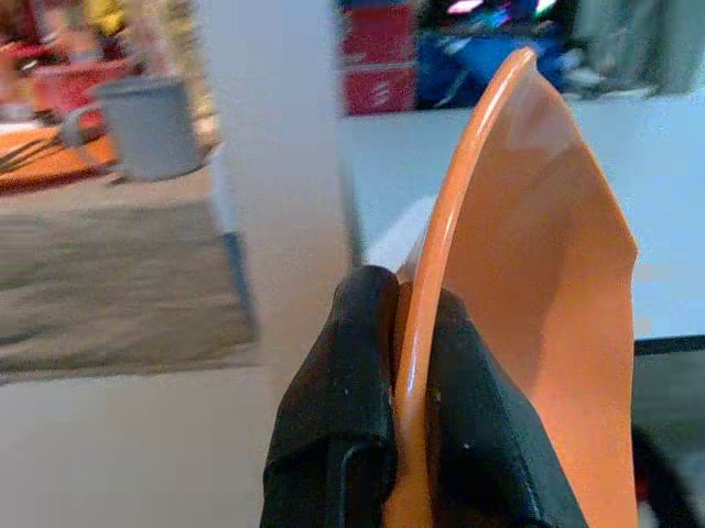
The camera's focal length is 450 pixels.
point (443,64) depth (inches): 34.8
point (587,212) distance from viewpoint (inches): 6.6
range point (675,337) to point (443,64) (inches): 29.6
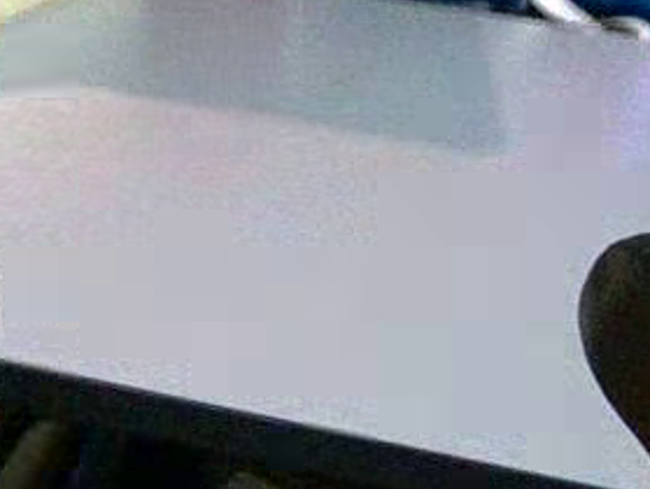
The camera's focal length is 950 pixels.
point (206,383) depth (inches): 10.2
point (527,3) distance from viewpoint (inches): 37.0
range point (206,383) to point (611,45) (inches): 25.4
